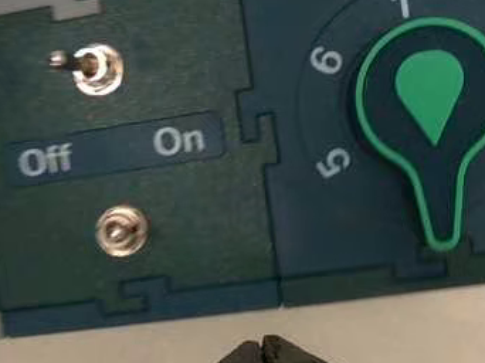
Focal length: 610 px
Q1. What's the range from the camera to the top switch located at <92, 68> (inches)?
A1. 7.7

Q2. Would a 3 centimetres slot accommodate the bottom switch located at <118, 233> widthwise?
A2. Yes.

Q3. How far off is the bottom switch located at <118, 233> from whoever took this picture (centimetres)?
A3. 20.2

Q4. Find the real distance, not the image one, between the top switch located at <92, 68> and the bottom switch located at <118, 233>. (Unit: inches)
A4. 2.1

